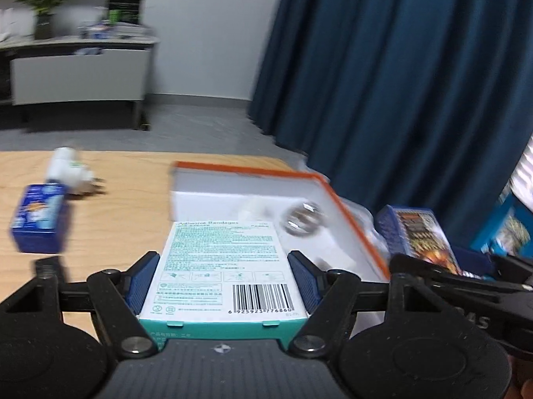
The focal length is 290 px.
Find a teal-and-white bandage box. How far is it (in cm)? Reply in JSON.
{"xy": [222, 282], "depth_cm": 11.3}
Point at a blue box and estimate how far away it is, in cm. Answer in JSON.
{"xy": [40, 218], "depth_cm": 26.7}
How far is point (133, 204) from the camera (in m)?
0.37
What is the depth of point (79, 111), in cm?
141.8
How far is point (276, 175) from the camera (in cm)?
42.7
